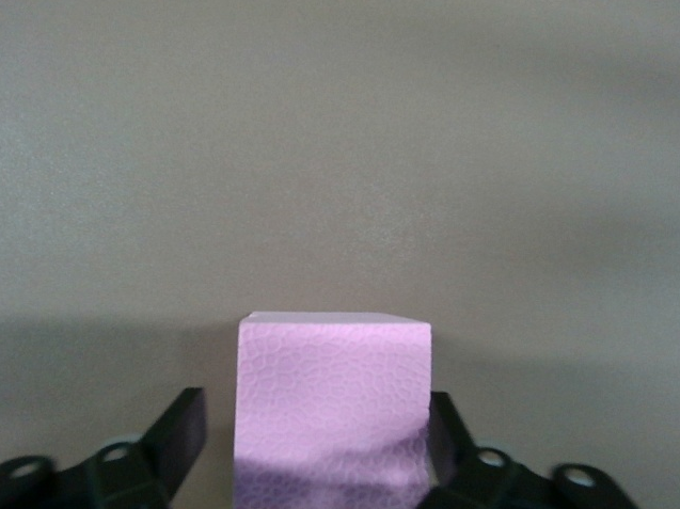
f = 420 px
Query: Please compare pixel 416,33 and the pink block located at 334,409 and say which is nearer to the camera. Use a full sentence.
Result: Looking at pixel 416,33 and the pink block located at 334,409, the camera sits closer to the pink block located at 334,409.
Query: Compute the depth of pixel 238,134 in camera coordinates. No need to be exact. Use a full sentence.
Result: Looking through the camera, pixel 238,134 is about 184 mm away.
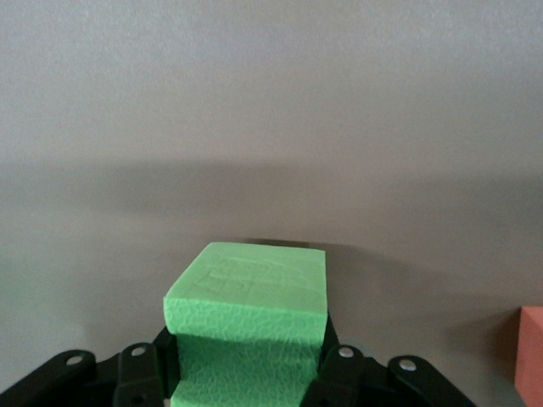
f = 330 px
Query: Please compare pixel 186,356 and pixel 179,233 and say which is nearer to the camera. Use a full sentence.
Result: Looking at pixel 186,356 and pixel 179,233, the camera sits closer to pixel 186,356.
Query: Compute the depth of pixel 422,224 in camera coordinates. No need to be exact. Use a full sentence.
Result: Looking through the camera, pixel 422,224 is about 178 mm away.
